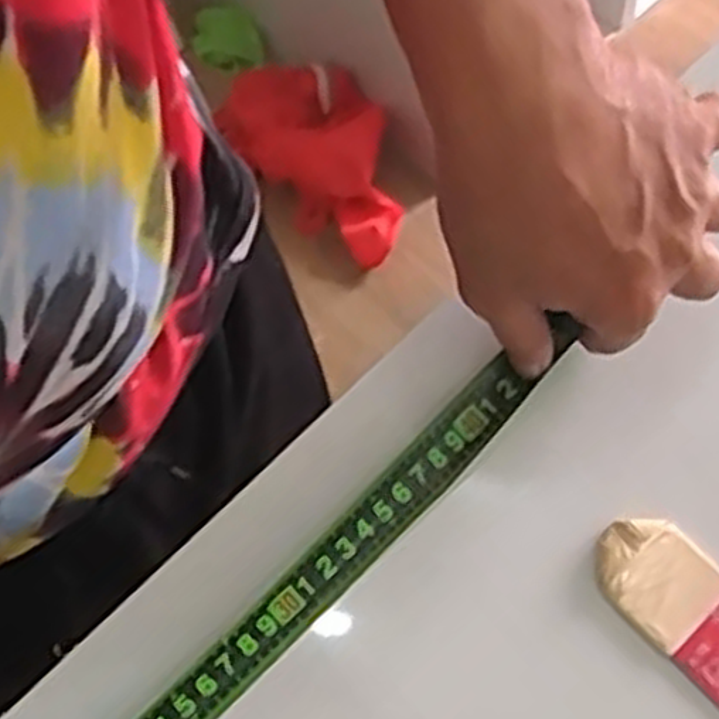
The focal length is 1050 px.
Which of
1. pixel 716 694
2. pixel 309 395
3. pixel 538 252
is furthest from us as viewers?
pixel 309 395

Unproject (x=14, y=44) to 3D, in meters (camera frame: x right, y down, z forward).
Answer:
(-0.084, -0.078, 0.271)

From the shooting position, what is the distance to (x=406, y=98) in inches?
55.82

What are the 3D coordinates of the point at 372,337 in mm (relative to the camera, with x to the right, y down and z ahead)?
(21, -29, 1417)

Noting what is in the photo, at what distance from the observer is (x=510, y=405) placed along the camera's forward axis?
16.37 inches

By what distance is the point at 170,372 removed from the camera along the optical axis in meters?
0.481

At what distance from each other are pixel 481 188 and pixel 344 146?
1117 mm

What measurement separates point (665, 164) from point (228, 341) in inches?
11.09

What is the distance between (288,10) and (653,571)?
121.9 centimetres

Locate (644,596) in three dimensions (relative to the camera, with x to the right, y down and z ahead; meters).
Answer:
(0.106, 0.088, 0.377)

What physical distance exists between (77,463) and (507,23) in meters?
0.264

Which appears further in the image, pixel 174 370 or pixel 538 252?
pixel 174 370

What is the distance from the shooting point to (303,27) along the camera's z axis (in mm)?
1448

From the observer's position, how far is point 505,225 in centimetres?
32.7

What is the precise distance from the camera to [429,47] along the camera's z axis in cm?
31.3

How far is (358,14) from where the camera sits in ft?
4.608

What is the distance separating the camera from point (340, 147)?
55.69 inches

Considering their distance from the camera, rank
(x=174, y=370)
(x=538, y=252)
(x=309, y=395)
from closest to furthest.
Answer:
(x=538, y=252) < (x=174, y=370) < (x=309, y=395)

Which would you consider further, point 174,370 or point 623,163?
point 174,370

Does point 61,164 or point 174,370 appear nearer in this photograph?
point 61,164

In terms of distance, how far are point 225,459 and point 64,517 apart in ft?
0.471

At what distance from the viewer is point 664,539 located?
0.386 meters

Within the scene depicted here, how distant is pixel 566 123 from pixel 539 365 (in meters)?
0.121
